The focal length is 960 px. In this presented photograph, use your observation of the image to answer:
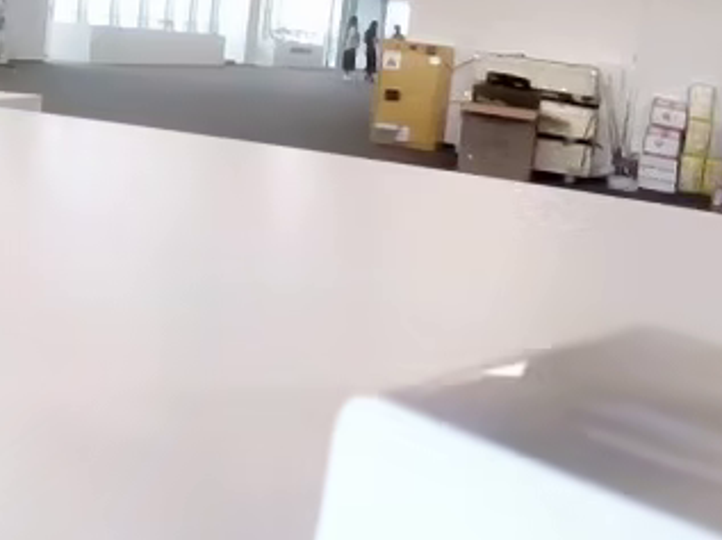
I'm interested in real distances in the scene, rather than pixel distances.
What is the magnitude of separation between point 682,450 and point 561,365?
2.7 cm

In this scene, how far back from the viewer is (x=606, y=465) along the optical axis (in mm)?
84

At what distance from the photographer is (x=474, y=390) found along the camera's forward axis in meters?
0.101

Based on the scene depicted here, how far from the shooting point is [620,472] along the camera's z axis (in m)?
0.083

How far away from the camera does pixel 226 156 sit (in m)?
0.464

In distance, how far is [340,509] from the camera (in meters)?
0.099

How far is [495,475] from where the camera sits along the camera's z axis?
0.280 feet

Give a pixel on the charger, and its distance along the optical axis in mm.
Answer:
[609, 534], 77 mm

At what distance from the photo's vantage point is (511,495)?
0.084 meters

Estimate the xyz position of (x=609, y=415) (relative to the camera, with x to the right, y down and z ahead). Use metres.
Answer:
(0.027, 0.016, 0.099)

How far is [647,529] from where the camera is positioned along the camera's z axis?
0.075 meters

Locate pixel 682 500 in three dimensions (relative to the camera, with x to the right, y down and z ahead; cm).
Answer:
(2.9, 2.0, 7.8)
